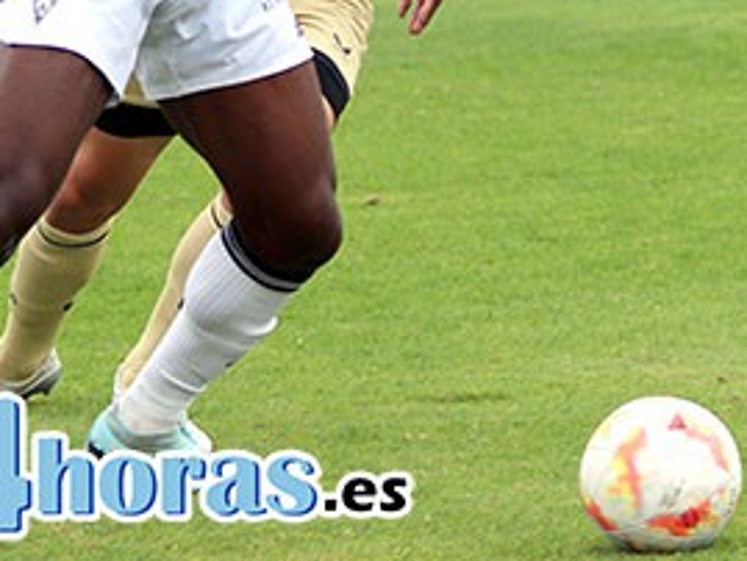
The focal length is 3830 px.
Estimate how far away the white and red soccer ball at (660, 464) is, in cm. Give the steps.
Endpoints: (577, 474), (743, 473)
True size ≈ 28.6 cm
Size in the image = √((743 - 577)² + (474 - 473)²) = 166 px
Depth = focal length · true size / size in the image = 3830 · 28.6 / 166 = 659.9 cm
